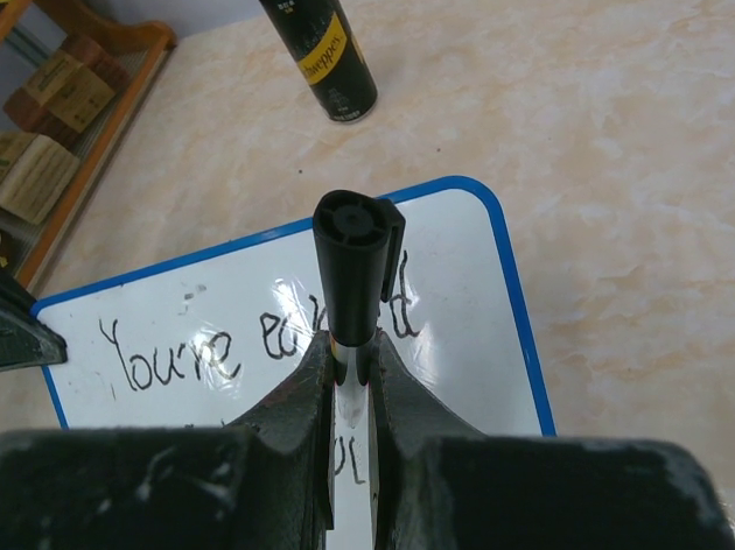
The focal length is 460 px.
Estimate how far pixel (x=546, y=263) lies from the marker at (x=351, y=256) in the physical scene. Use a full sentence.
Measured in 3D, the distance from the marker at (x=351, y=256) to pixel (x=546, y=263) is 27.8 cm.

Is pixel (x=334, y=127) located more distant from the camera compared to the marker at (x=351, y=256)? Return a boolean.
True

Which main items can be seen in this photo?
A gripper holding a pen-like tool, a board with handwriting, a drink can, and a wooden rack with brown and tan blocks are in view.

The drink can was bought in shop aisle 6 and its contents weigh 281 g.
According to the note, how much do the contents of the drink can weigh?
The contents of the drink can weigh 281 g.

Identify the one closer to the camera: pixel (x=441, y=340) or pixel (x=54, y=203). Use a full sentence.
When pixel (x=441, y=340) and pixel (x=54, y=203) are compared by distance to the camera, the closer is pixel (x=441, y=340).

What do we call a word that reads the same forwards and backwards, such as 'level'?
A palindrome

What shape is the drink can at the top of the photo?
The drink can is cylindrical.

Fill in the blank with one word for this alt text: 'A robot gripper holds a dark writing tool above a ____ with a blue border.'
Whiteboard

